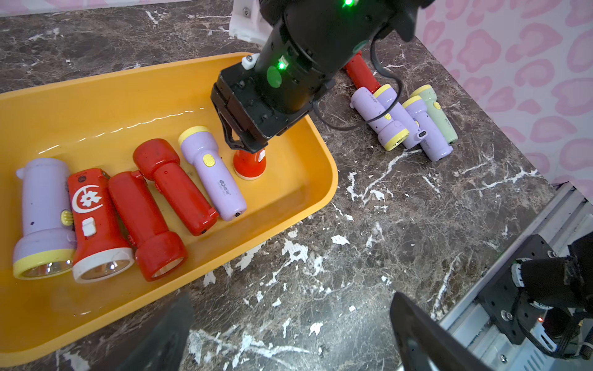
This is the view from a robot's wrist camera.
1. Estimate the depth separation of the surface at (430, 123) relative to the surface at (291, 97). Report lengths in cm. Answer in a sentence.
It's 21.4 centimeters farther away.
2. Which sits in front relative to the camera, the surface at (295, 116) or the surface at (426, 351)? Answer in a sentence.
The surface at (426, 351) is closer to the camera.
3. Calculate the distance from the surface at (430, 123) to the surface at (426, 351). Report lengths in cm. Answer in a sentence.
My estimate is 41.2 centimeters.
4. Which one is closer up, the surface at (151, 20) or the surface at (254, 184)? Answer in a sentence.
The surface at (254, 184) is closer.
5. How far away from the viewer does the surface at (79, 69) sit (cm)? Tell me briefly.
Approximately 32.4 centimeters.
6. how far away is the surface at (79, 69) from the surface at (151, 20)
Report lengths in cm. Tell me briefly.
Straight line: 15.7 centimeters.
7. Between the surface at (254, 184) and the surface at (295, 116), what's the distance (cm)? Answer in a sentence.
That's roughly 14.0 centimeters.
